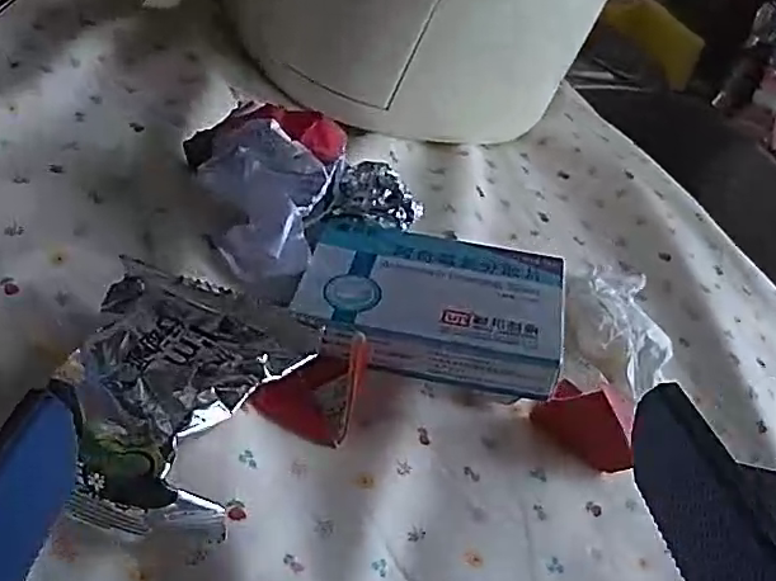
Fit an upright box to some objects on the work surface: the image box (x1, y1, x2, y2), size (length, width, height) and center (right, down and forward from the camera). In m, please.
1. crumpled silver foil wrapper: [58, 259, 319, 539]; [0.084, 0.068, 0.038]; [-0.069, 0.036, 0.235] m

